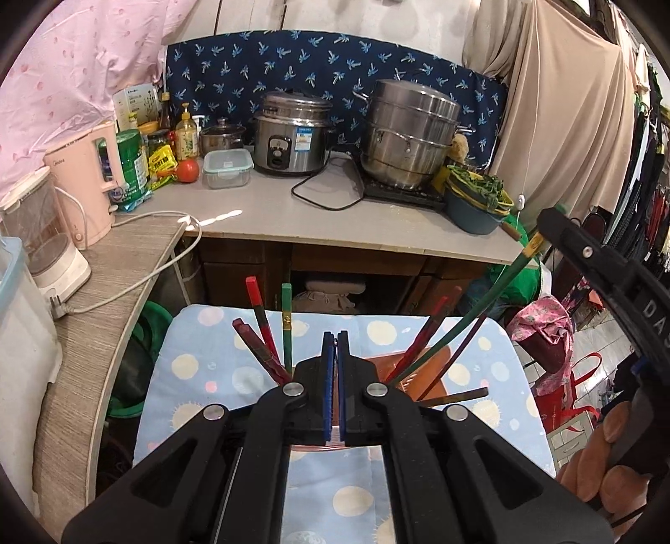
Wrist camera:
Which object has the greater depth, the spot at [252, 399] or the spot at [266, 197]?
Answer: The spot at [266, 197].
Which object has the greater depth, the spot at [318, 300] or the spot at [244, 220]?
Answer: The spot at [318, 300].
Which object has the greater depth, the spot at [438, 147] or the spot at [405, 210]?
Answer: The spot at [405, 210].
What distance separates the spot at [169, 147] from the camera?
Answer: 64.2cm.
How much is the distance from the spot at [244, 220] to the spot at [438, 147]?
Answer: 56.1cm.
